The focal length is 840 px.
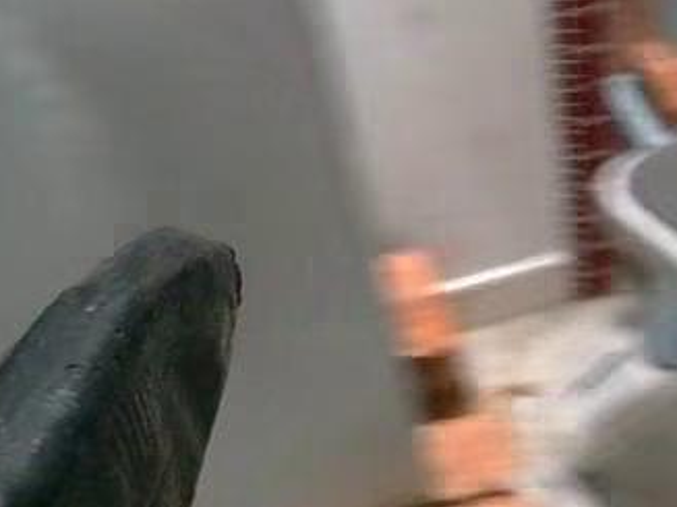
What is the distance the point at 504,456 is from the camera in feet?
2.824

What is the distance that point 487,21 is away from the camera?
3.303 ft

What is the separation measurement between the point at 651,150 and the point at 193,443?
0.786 metres

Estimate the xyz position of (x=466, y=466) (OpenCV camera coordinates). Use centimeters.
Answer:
(13.4, 22.2, 86.1)

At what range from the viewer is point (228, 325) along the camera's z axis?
10.1cm

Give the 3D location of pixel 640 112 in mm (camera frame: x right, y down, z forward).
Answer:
(324, -151, 853)

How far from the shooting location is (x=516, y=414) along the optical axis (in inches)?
44.35

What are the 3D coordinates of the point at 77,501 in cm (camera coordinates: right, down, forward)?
(-2.0, 1.9, 6.7)

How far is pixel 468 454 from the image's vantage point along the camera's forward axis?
34.28 inches

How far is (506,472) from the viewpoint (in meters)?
0.847

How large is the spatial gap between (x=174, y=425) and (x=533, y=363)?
1.159 meters

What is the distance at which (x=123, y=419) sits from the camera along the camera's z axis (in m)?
0.073

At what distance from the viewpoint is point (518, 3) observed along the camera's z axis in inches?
39.27

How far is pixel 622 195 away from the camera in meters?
0.750
